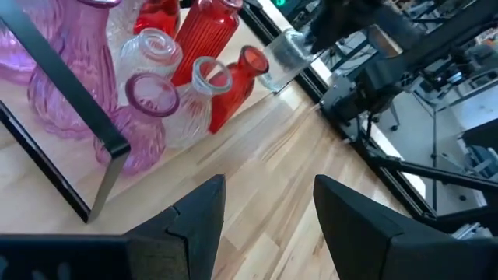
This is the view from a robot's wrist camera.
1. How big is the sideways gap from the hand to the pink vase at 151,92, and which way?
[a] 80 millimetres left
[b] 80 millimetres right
[a] 80 millimetres left
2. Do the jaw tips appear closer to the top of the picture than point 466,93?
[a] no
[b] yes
[a] no
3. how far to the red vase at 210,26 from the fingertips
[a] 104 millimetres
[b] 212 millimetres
[b] 212 millimetres
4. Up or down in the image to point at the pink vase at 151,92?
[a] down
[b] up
[b] up
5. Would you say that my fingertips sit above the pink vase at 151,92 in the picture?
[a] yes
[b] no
[b] no
